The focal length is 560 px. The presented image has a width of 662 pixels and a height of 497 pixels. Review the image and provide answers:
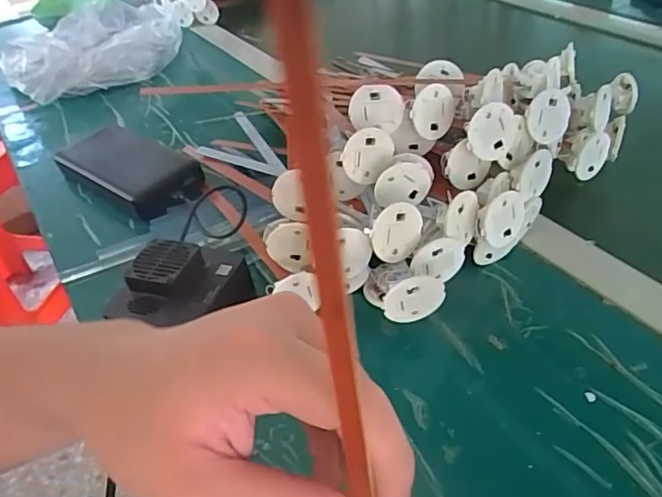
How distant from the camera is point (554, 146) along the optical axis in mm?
415

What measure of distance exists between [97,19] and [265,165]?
1.505 feet

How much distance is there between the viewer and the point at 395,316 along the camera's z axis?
0.342 metres

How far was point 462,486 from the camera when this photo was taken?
0.285 meters

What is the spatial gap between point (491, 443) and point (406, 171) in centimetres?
17.6

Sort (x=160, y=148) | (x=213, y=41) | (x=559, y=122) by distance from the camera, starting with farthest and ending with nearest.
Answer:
(x=213, y=41) > (x=160, y=148) > (x=559, y=122)

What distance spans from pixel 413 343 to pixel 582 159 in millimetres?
202

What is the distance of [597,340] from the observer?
34.2 centimetres

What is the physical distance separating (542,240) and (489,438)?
0.600 ft

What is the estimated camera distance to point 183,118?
2.123 ft

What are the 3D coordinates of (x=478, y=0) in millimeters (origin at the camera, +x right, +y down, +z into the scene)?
(253, -426, 941)

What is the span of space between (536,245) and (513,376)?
129 millimetres

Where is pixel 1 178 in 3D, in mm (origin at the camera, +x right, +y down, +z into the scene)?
(-703, -150, 1247)

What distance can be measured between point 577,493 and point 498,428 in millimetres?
51

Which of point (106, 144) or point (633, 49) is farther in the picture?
point (633, 49)

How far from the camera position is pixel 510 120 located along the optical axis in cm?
37.8

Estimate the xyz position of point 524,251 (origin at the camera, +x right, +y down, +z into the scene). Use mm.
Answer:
(148, 2, 414)

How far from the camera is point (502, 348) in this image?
347 millimetres

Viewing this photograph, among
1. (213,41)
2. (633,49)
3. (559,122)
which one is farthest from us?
(213,41)

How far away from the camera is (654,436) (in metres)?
0.289

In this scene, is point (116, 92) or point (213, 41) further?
point (213, 41)

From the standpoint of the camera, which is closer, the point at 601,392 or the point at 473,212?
the point at 601,392

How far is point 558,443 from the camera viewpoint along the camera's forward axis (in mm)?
294
